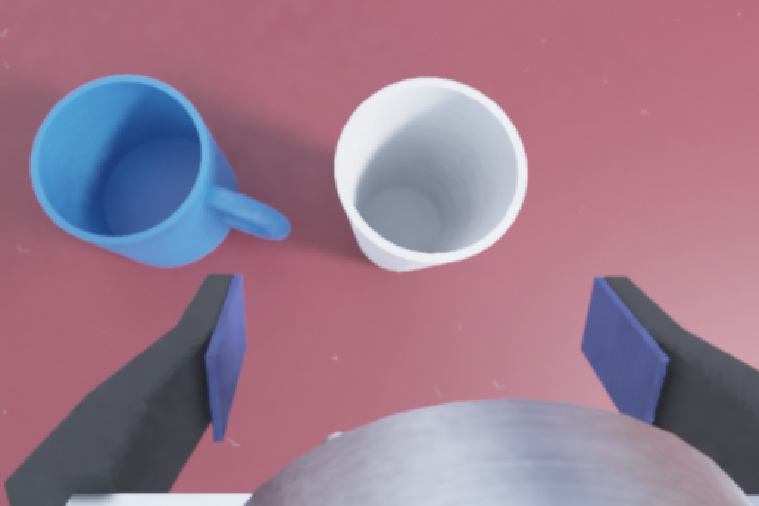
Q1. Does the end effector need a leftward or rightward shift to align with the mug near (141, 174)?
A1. left

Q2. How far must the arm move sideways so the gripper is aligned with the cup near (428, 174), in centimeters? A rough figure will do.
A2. Looks like 3 centimeters to the right.

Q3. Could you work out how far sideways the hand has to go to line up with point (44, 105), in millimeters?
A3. For point (44, 105): 187 millimeters to the left.

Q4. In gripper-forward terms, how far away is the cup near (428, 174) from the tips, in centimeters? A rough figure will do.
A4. 17 centimeters more.

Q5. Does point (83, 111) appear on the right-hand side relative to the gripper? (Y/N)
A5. N

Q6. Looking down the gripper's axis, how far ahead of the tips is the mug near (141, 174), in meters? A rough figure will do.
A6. The mug near (141, 174) is 0.20 meters ahead.

